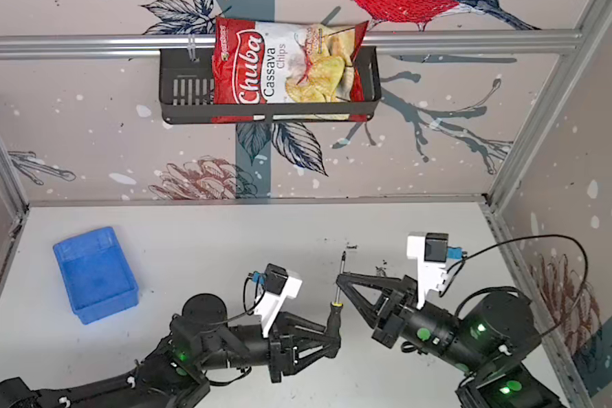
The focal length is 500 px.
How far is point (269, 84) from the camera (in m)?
0.897
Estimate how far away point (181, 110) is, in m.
0.944
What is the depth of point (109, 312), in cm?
102.1
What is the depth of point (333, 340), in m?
0.692
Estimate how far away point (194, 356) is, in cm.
63.0
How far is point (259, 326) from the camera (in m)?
0.690
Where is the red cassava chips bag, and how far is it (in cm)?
(254, 61), 88.7 cm
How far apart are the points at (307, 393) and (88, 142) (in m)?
0.725
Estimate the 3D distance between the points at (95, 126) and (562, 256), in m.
1.029
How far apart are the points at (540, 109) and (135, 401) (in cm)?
101.9
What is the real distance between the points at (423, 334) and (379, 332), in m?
0.054
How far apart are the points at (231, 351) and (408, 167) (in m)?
0.768
